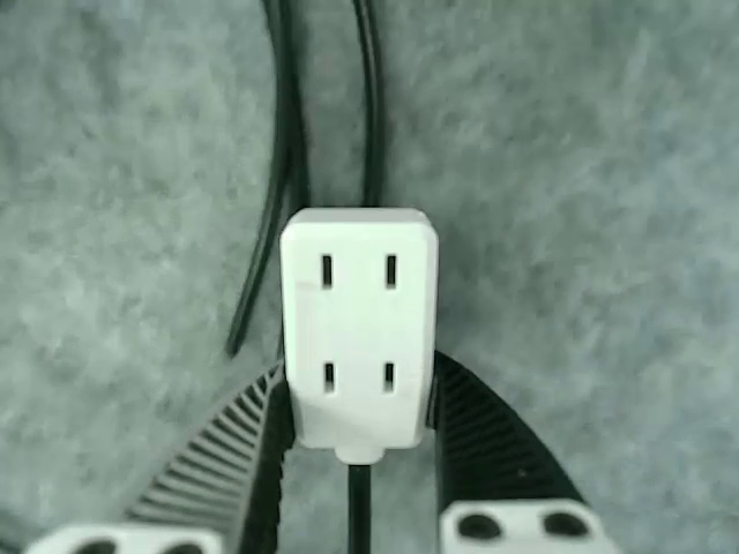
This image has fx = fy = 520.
In reality, the plug at (360, 266) is 2.9 cm wide.
The plug at (360, 266) sits 9.5 cm from the camera.
